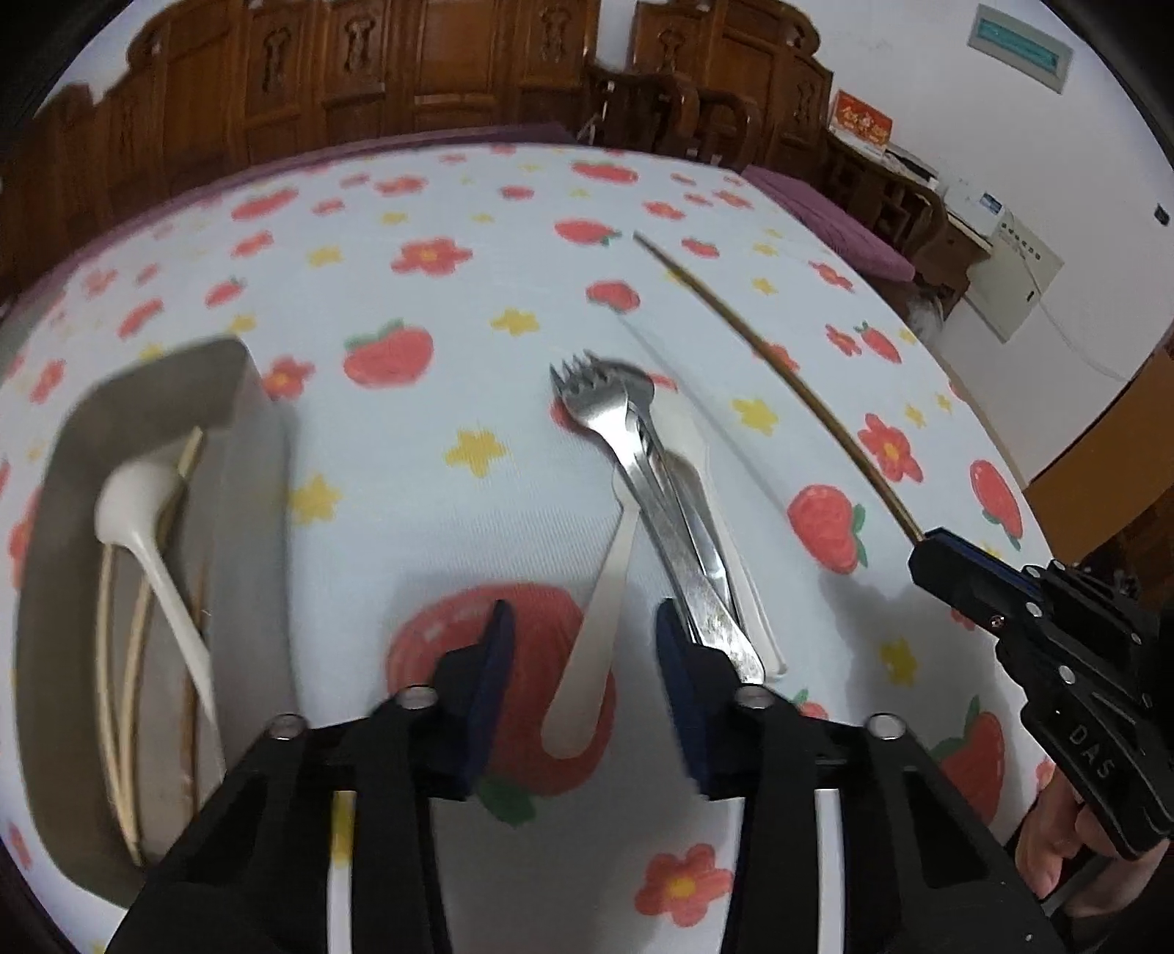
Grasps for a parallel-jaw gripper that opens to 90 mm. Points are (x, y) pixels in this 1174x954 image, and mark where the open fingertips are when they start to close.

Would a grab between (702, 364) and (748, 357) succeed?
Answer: Yes

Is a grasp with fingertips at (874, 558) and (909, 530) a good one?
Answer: No

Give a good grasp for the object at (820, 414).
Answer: [[702, 357], [746, 360]]

